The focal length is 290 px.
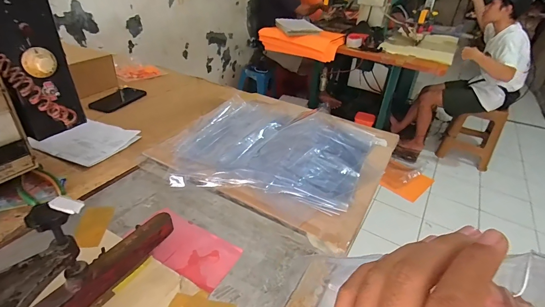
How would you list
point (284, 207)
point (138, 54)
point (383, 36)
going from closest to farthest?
point (284, 207) → point (138, 54) → point (383, 36)

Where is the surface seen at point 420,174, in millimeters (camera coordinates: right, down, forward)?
(1107, 153, 2185)

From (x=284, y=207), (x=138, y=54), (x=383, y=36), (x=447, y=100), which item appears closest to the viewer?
(x=284, y=207)

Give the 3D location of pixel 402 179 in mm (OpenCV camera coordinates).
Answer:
(926, 186, 2092)

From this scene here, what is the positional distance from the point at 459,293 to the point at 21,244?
0.597 m

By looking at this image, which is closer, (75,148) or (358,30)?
(75,148)

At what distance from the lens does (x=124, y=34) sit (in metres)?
1.739

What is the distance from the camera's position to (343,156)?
0.656 m

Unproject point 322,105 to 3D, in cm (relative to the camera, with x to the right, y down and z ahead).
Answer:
(46.8, -45.0, 272.1)

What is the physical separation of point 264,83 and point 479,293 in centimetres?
255.1

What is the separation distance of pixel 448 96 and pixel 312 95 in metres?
1.152

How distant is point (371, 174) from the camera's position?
2.059ft

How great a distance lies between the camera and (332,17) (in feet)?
8.268

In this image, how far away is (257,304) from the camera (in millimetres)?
384

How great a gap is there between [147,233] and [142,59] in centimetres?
178.4

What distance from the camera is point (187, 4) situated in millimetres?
2058

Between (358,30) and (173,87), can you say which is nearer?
(173,87)

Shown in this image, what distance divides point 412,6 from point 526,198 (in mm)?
1621

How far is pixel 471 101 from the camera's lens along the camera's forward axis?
2283 millimetres

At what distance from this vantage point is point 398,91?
8.634ft

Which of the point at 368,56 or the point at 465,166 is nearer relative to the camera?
the point at 368,56

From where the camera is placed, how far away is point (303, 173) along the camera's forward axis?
581mm

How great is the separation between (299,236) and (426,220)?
1.687 m
